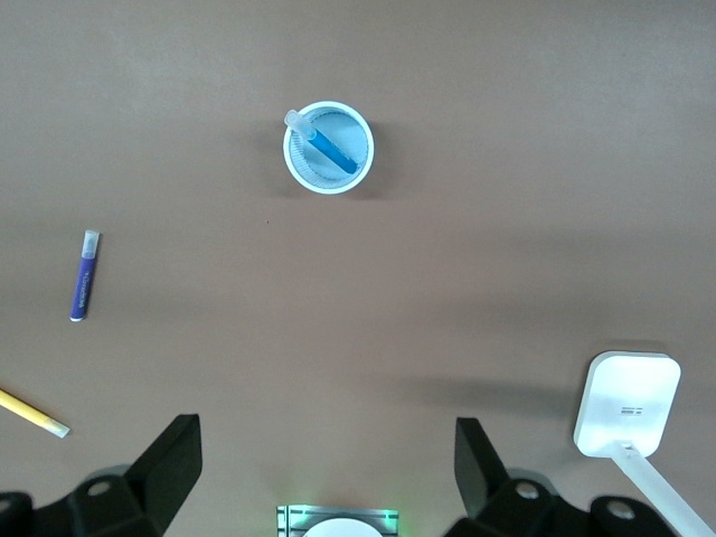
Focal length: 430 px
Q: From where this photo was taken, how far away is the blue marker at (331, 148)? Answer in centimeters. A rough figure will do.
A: 46 cm
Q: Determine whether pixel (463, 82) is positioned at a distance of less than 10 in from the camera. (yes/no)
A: No
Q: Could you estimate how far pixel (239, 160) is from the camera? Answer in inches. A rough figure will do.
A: 21 in
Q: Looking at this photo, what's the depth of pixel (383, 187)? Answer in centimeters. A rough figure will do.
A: 54 cm
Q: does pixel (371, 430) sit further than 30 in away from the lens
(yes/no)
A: No
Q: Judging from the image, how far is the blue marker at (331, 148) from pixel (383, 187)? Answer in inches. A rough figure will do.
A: 4 in
